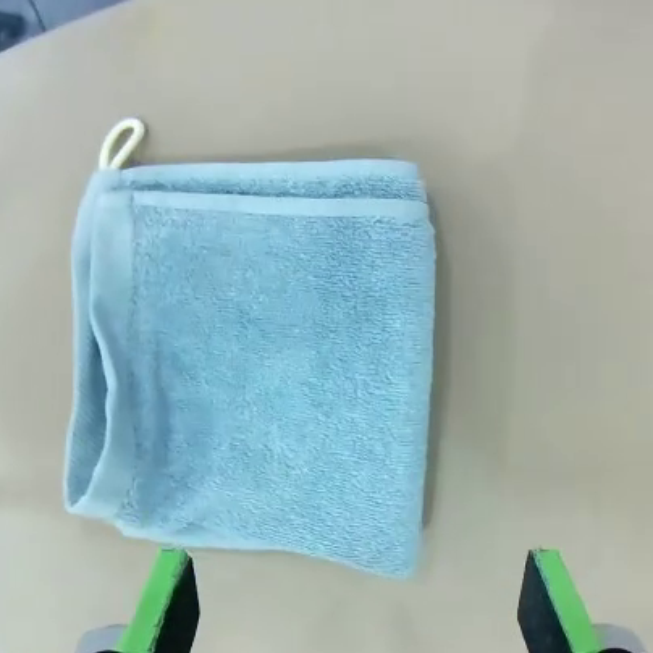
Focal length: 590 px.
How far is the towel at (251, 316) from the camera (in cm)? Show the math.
Real size ≈ 18.7 cm
Opposite edges: (245, 548), (256, 163)
Apparent size = √((256 − 245)² + (548 − 163)²) = 385 px
Depth = focal length × real size / apparent size = 590 × 18.7 / 385 = 28.7 cm
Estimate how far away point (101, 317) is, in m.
0.264
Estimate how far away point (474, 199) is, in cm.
23.7
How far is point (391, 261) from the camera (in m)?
0.234
